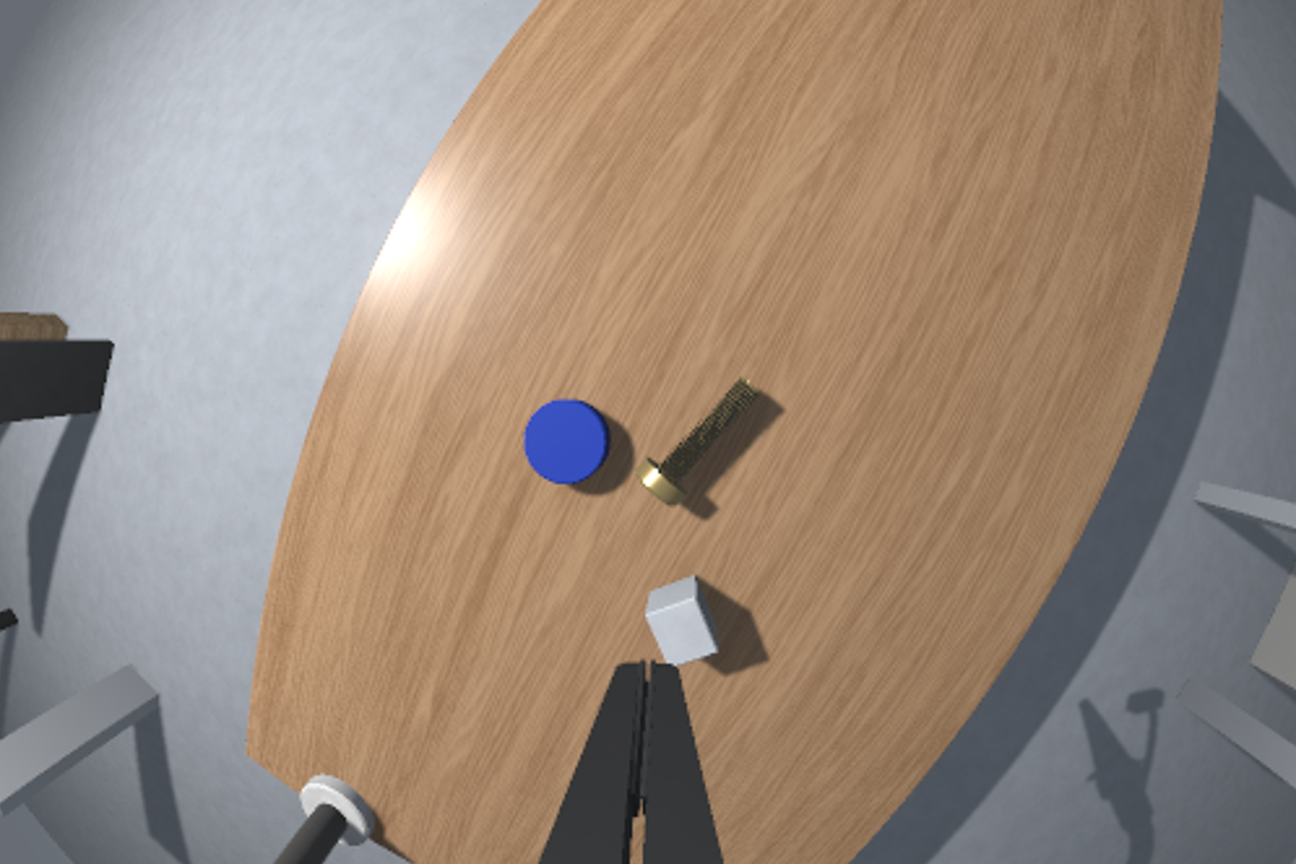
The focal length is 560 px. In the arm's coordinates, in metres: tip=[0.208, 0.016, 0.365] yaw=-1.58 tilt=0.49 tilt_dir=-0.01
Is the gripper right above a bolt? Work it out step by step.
Bolt: pixel (696, 446)
Going straight down, the gripper lands at: (680, 472)
Gap right in the picture ≈ 0.011 m
Gap up in the picture ≈ 0.021 m
Picture right, in the arm's axes = (cos(yaw), sin(yaw)) = (cos(-1.58), sin(-1.58)) = (-0.009, -1.000)
Picture up, in the arm's axes = (-sin(yaw), cos(yaw)) = (1.000, -0.009)
Move = gap right × picture right + gap up × picture up = 0.011 × (-0.009, -1.000) + 0.021 × (1.000, -0.009) = (0.021, -0.011) m
Goal = tip + move = (0.208, 0.016) + (0.021, -0.011) = (0.229, 0.005) m
Length of the move = √(0.021² + (-0.011)²) = 0.024 m
Lined up (within 0.02 m)? 0.024 ≥ 0.02, so no
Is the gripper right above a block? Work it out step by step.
Block: pixel (683, 623)
Going straight down, the gripper lands at: (680, 472)
Gap right in the picture ≈ 0.005 m
Gap up in the picture ≈ -0.097 m
Picture right, in the arm's axes = (cos(yaw), sin(yaw)) = (cos(-1.58), sin(-1.58)) = (-0.009, -1.000)
Picture up, in the arm's axes = (-sin(yaw), cos(yaw)) = (1.000, -0.009)
Move = gap right × picture right + gap up × picture up = 0.005 × (-0.009, -1.000) + (-0.097) × (1.000, -0.009) = (-0.097, -0.004) m
Goal = tip + move = (0.208, 0.016) + (-0.097, -0.004) = (0.111, 0.012) m
Length of the move = √((-0.097)² + (-0.004)²) = 0.097 m
Lined up (within 0.02 m)? 0.097 ≥ 0.02, so no
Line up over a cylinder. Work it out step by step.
Cylinder: pixel (566, 441)
Going straight down, the gripper lands at: (680, 472)
Gap right in the picture ≈ -0.079 m
Gap up in the picture ≈ 0.022 m
Picture right, in the arm's axes = (cos(yaw), sin(yaw)) = (cos(-1.58), sin(-1.58)) = (-0.009, -1.000)
Picture up, in the arm's axes = (-sin(yaw), cos(yaw)) = (1.000, -0.009)
Move = gap right × picture right + gap up × picture up = -0.079 × (-0.009, -1.000) + 0.022 × (1.000, -0.009) = (0.023, 0.079) m
Goal = tip + move = (0.208, 0.016) + (0.023, 0.079) = (0.231, 0.095) m
Length of the move = √(0.023² + 0.079²) = 0.082 m
Lined up to begin with (within 0.02 m)? 0.082 ≥ 0.02, so no
